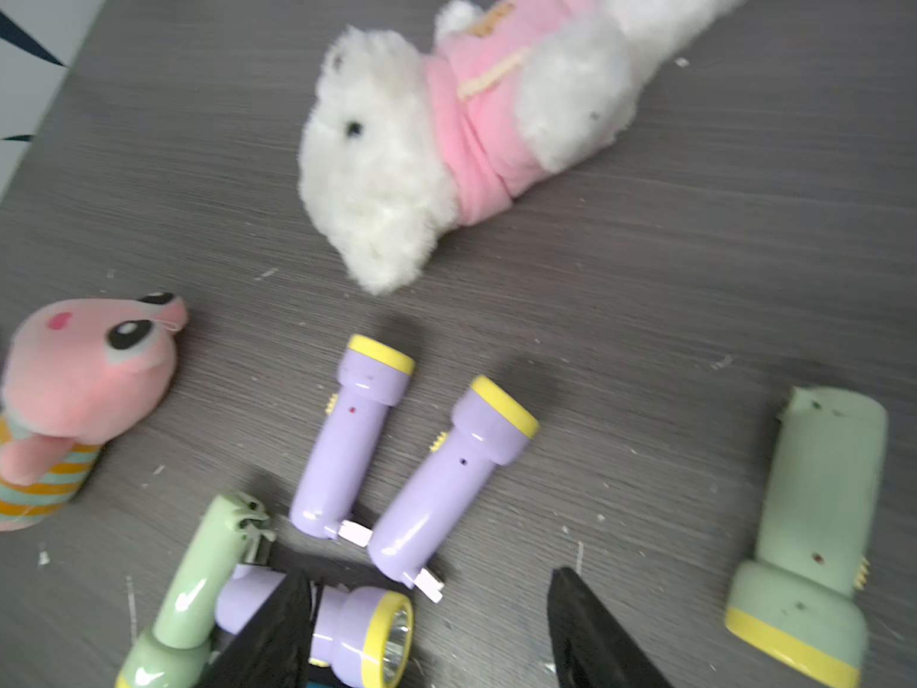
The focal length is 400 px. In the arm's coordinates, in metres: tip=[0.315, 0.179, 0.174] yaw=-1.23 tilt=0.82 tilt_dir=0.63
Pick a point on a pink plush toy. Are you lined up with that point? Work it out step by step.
Pink plush toy: pixel (91, 361)
Where the gripper would land, going straight down: (516, 531)
Gap right in the image ≈ -0.274 m
Gap up in the image ≈ 0.097 m
Image right, in the arm's axes = (cos(yaw), sin(yaw)) = (cos(-1.23), sin(-1.23)) = (0.334, -0.942)
Image up, in the arm's axes = (-sin(yaw), cos(yaw)) = (0.942, 0.334)
Move = gap right × image right + gap up × image up = -0.274 × (0.334, -0.942) + 0.097 × (0.942, 0.334) = (0.000, 0.291) m
Goal = tip + move = (0.315, 0.179) + (0.000, 0.291) = (0.315, 0.470) m
Distance to move = √(0.000² + 0.291²) = 0.291 m
Lined up (within 0.02 m)? 0.291 ≥ 0.02, so no
